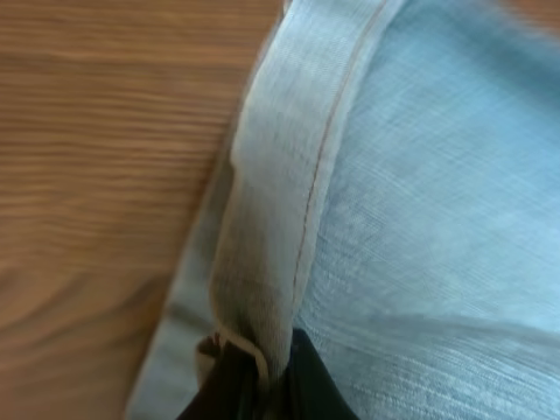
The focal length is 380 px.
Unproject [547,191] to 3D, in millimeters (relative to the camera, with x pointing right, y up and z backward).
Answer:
(123, 8, -174)

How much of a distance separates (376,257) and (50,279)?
0.14 metres

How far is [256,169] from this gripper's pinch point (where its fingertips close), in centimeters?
8.8

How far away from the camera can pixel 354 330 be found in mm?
159

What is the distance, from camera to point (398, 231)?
16.6 cm

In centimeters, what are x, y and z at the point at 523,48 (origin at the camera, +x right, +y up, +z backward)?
(11.5, 7.6, -17.8)

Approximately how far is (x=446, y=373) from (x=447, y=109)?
11.7 cm

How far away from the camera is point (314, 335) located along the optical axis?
157mm

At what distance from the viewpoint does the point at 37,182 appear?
166 millimetres

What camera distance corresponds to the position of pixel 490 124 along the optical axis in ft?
0.58

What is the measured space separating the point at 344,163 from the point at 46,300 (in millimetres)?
144

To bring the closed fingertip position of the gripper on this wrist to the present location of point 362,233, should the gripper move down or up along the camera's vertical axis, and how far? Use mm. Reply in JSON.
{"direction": "up", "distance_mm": 24}

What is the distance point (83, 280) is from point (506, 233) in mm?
189

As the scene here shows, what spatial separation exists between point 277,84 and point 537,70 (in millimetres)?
123

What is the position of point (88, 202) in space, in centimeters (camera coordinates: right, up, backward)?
(-8.5, 0.3, -16.6)

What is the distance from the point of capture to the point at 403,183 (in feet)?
0.56

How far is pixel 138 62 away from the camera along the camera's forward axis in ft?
0.56

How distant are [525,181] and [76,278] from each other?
20.7 centimetres

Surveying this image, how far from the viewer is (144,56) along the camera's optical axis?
0.566 feet

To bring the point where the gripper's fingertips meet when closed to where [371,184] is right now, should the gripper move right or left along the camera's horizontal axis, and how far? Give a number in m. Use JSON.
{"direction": "right", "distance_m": 0.042}

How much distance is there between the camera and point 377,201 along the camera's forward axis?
0.549 ft

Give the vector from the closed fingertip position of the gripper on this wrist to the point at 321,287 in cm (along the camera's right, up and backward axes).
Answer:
(1.9, 0.1, -6.6)
